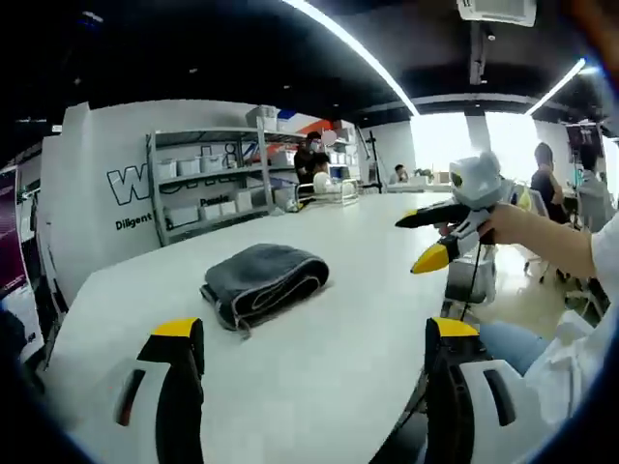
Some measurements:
Q: Distance of the white table at column 378, row 241 relative to the folded grey towel at column 265, row 280? Reply in plain English.
A: About 38.3 cm.
Q: Distance of pixel column 171, row 227 relative to pixel column 238, row 303? Reply in plain English.
A: About 233.4 cm.
Q: Distance of pixel column 352, row 105 relative to pixel column 454, row 100? Reply in plain English.
A: About 302.0 cm.
Q: Distance of pixel column 311, row 146 relative to pixel column 330, row 403? Reply in plain English.
A: About 298.1 cm.
Q: Work out how far the folded grey towel at column 265, row 280 is from the camera's viewpoint. Reply in plain English.
A: 31.3 cm, roughly.
